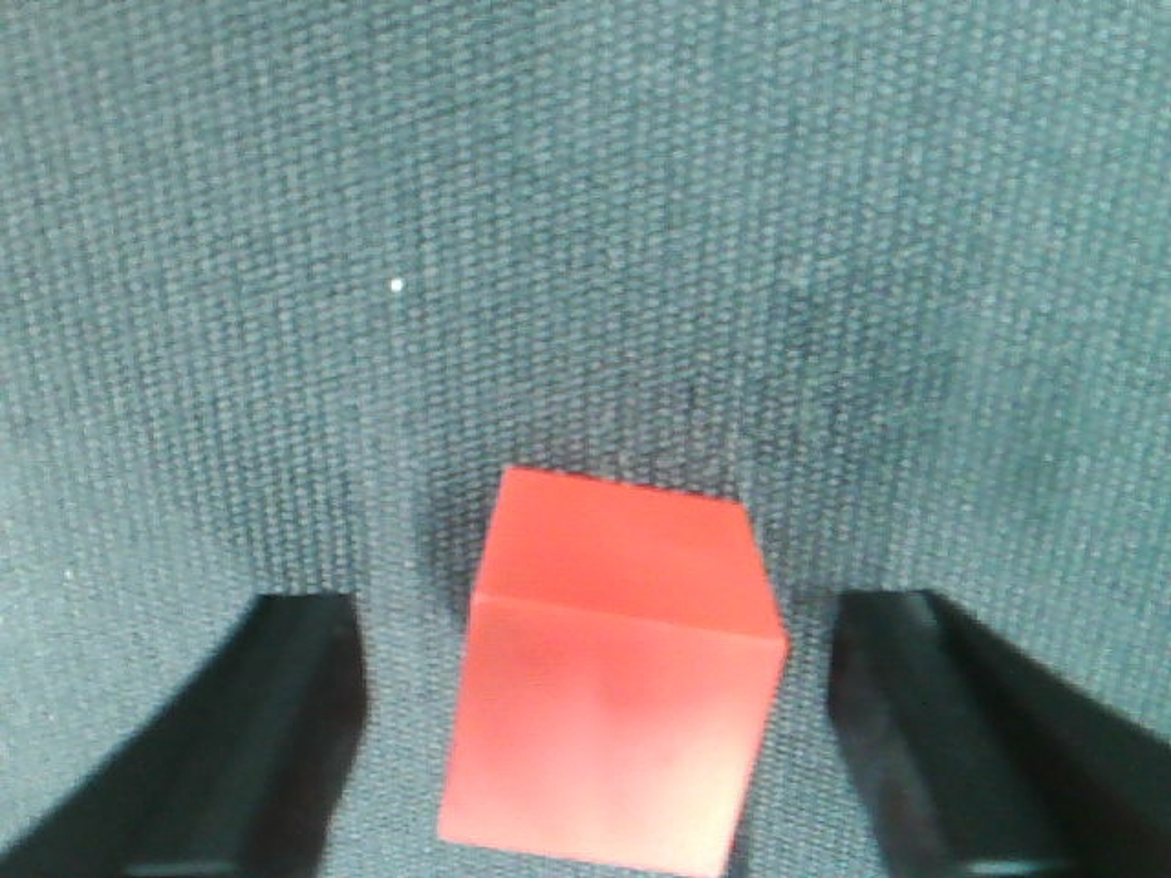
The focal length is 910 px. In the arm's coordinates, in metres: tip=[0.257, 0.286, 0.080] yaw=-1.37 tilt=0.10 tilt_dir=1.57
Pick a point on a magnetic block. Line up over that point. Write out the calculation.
Magnetic block: at (613, 686)
Spot straight below the gripper: (584, 635)
Offset right in the image ≈ 0.006 m
Offset up in the image ≈ 0.007 m, after correcting for the viewing angle (in raw pixels, the point is below the landing spot)
Image right, in the arm's axes = (cos(yaw), sin(yaw)) = (cos(-1.37), sin(-1.37)) = (0.199, -0.980)
Image up, in the arm's axes = (-sin(yaw), cos(yaw)) = (0.980, 0.199)
Move = offset right · image right + offset up · image up = 0.006 · (0.199, -0.980) + 0.007 · (0.980, 0.199) = (0.008, -0.004) m
Target = tip + move = (0.257, 0.286) + (0.008, -0.004) = (0.265, 0.282) m
Length of the move = √(0.008² + (-0.004)²) = 0.009 m
Already lined up (within 0.02 m)? 0.009 < 0.02, so yes
